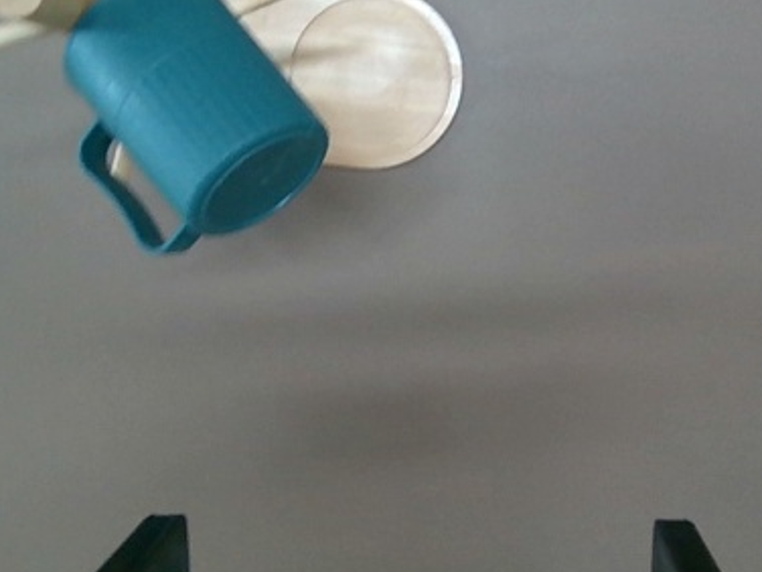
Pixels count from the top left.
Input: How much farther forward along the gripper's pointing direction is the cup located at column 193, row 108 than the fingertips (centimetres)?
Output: 16.7
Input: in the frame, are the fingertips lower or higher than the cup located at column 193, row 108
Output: lower
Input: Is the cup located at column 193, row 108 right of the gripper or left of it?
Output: left
